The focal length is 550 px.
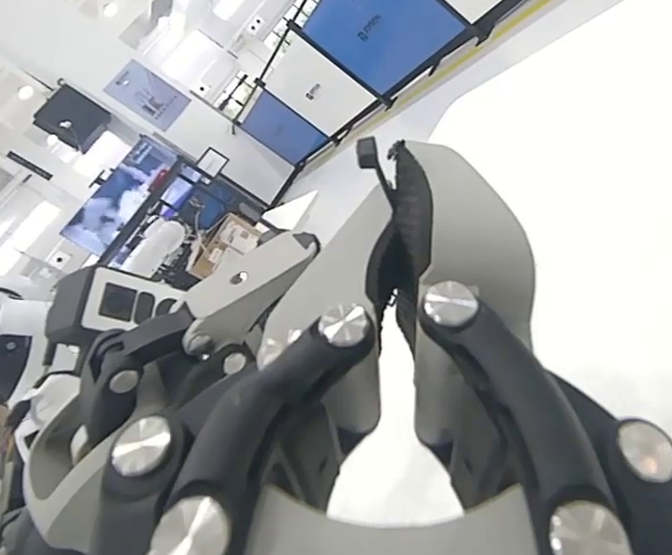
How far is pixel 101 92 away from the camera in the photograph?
4081 mm

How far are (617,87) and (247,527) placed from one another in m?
0.404

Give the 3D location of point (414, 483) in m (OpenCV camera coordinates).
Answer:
(0.053, 0.121, 0.336)

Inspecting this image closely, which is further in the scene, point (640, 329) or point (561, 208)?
point (561, 208)

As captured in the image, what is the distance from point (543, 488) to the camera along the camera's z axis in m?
0.065

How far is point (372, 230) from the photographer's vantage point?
11.2cm

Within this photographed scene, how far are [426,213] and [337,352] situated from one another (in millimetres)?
37

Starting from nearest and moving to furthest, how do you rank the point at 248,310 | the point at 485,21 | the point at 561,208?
the point at 248,310 → the point at 561,208 → the point at 485,21

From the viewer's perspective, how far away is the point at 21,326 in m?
1.501

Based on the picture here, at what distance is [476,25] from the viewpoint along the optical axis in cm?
278.3

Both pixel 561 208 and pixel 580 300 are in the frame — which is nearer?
pixel 580 300

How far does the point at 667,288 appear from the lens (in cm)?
23.6

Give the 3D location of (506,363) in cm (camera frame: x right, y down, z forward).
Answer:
(2.7, 1.2, 7.8)

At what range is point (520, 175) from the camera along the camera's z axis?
0.415 metres

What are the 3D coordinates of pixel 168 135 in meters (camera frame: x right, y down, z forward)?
(-1.304, -1.185, 4.308)

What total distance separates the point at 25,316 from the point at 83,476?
58.92 inches

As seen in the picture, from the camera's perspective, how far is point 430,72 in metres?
3.285

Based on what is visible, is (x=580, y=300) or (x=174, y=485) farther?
(x=580, y=300)

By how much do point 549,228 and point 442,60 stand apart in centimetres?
326.3

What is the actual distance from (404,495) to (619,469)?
0.941 ft

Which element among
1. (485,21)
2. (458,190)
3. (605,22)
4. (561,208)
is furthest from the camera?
(485,21)

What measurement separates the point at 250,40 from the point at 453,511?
20.264 ft

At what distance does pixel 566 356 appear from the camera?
0.899 ft
